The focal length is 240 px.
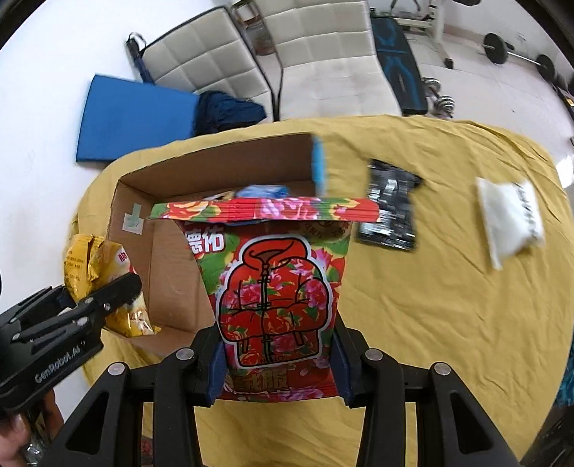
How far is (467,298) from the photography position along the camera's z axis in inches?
9.46

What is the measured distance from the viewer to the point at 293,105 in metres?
0.738

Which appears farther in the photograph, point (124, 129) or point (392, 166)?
point (124, 129)

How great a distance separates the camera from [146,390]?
59mm

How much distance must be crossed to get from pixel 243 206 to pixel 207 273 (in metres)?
0.030

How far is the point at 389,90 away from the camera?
653mm

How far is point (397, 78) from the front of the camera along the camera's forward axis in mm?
964

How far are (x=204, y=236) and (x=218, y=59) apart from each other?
859 millimetres

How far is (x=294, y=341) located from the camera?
0.095m

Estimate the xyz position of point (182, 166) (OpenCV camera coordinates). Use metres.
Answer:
(-0.144, -0.096, 0.300)

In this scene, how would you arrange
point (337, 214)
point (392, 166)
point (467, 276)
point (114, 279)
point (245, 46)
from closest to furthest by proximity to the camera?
point (337, 214) < point (114, 279) < point (467, 276) < point (392, 166) < point (245, 46)

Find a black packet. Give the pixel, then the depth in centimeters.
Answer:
(390, 206), 28.8 centimeters

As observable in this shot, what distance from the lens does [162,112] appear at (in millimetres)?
645

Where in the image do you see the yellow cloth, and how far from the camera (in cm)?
(435, 333), 24.5 cm

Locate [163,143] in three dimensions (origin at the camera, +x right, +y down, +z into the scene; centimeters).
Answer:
(-40.1, -30.2, 66.9)

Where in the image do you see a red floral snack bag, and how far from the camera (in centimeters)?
(276, 295), 9.1 centimeters

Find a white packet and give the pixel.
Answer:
(512, 221)

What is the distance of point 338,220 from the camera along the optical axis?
81 mm

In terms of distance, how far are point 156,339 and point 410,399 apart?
0.323m

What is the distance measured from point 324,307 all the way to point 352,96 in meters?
0.800

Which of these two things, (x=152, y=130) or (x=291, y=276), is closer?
(x=291, y=276)
